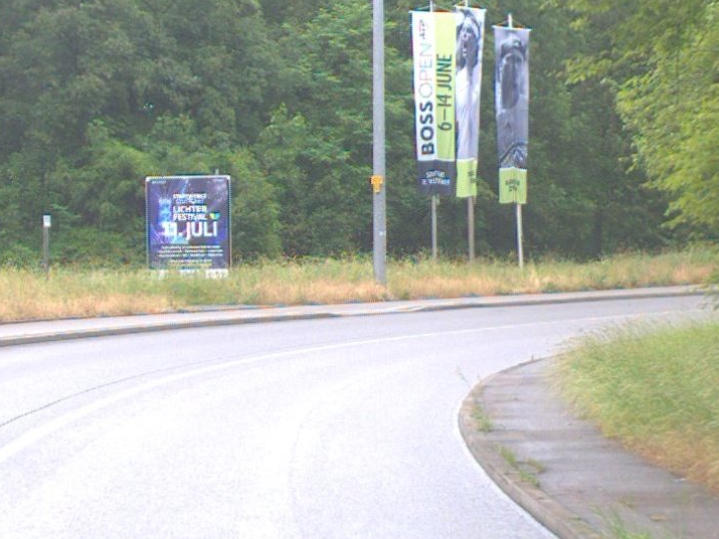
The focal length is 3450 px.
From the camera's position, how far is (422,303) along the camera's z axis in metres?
74.4

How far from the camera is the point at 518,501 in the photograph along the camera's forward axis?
971 inches

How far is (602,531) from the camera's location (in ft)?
68.1

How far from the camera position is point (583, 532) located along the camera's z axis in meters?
22.0

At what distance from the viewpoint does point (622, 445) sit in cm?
3016

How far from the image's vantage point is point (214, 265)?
7776 centimetres

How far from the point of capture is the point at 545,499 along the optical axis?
24.7 meters

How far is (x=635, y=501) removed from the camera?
2324cm
